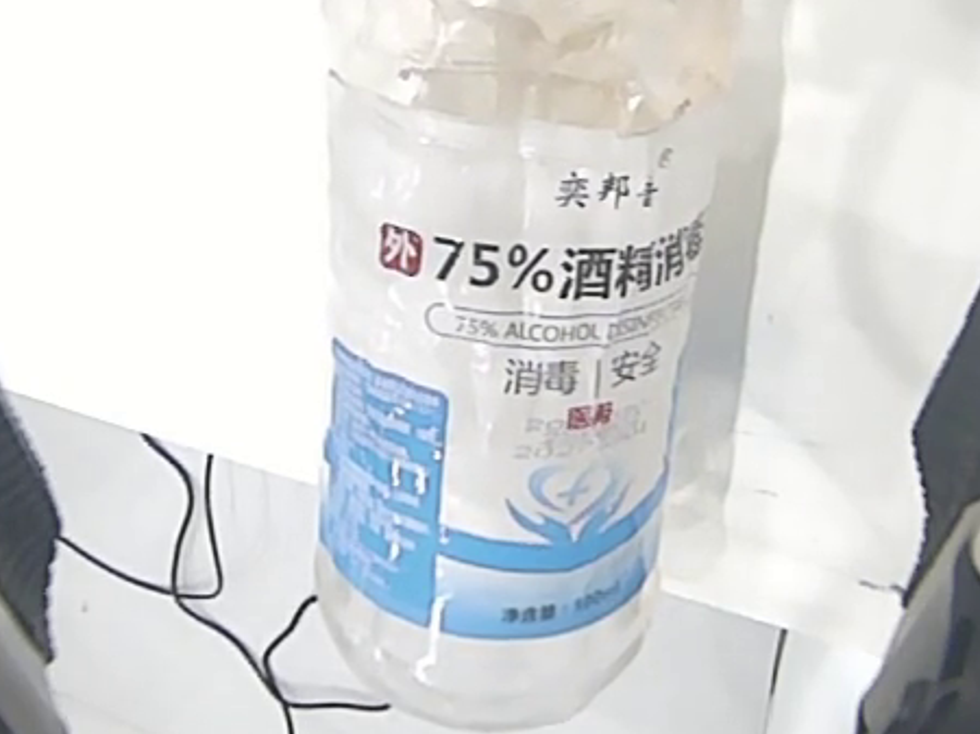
the white label at pixel x=517, y=277 breadth (millimetres) = 55
